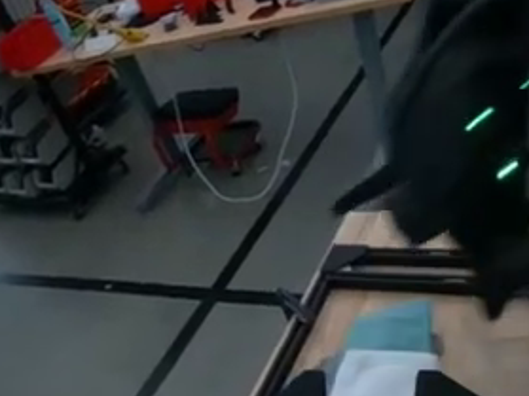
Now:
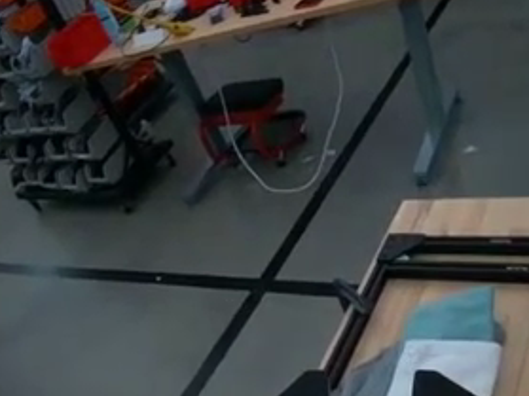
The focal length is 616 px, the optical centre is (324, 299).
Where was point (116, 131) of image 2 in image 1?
[66, 136]
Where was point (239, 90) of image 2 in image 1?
[194, 98]
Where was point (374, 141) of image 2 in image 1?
[328, 152]
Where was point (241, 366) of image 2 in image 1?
[191, 376]
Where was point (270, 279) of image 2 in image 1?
[221, 288]
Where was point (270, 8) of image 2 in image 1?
[224, 18]
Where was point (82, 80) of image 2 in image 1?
[32, 83]
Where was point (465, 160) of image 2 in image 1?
hidden
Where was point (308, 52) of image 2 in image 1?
[264, 62]
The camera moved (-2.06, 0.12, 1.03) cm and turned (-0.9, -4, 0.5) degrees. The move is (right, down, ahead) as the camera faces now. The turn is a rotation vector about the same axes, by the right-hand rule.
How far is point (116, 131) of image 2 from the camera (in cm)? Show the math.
Same point in image 1: (66, 136)
Lens distortion: small
Corrected for the turn = (66, 136) rotated by (0.9, 4, -0.5) degrees = (113, 132)
Shift in x = 113 − 116 = -3 px, too small to triangulate
Depth ≈ 334.5 cm
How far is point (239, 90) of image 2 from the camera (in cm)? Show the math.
Same point in image 1: (194, 98)
Lens distortion: small
Corrected for the turn = (194, 98) rotated by (0.9, 4, -0.5) degrees = (236, 91)
Shift in x = 236 − 239 = -3 px, too small to triangulate
Depth ≈ 331.0 cm
